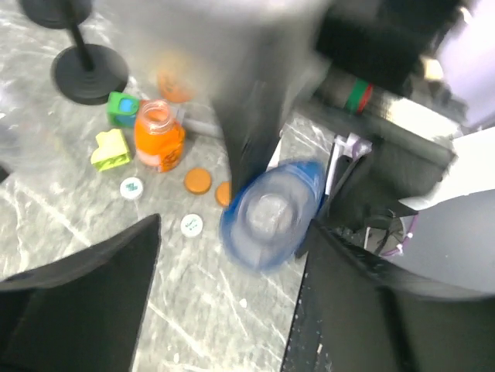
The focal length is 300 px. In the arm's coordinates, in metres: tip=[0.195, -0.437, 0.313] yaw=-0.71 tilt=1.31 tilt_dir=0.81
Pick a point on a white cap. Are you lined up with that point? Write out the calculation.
White cap: pixel (131, 186)
Going straight down, the gripper lands at: (227, 235)
Offset right in the picture ≈ -0.102 m
Offset up in the picture ≈ 0.129 m
Picture right, in the arm's axes = (cos(yaw), sin(yaw)) = (cos(-0.71), sin(-0.71)) = (0.758, -0.652)
Picture up, in the arm's axes = (-sin(yaw), cos(yaw)) = (0.652, 0.758)
Move = offset right * picture right + offset up * picture up = -0.102 * (0.758, -0.652) + 0.129 * (0.652, 0.758) = (0.007, 0.164) m
Target = tip + move = (0.195, -0.437) + (0.007, 0.164) = (0.202, -0.273) m
Length of the move = sqrt(0.007^2 + 0.164^2) = 0.164 m
Lined up (within 0.02 m)? 0.164 >= 0.02, so no
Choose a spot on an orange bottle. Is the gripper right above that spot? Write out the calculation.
Orange bottle: pixel (158, 133)
Going straight down, the gripper lands at: (227, 235)
Offset right in the picture ≈ -0.066 m
Offset up in the picture ≈ 0.166 m
Picture right, in the arm's axes = (cos(yaw), sin(yaw)) = (cos(-0.71), sin(-0.71)) = (0.758, -0.652)
Picture up, in the arm's axes = (-sin(yaw), cos(yaw)) = (0.652, 0.758)
Move = offset right * picture right + offset up * picture up = -0.066 * (0.758, -0.652) + 0.166 * (0.652, 0.758) = (0.058, 0.169) m
Target = tip + move = (0.195, -0.437) + (0.058, 0.169) = (0.253, -0.268) m
Length of the move = sqrt(0.058^2 + 0.169^2) = 0.179 m
Lined up (within 0.02 m)? 0.179 >= 0.02, so no
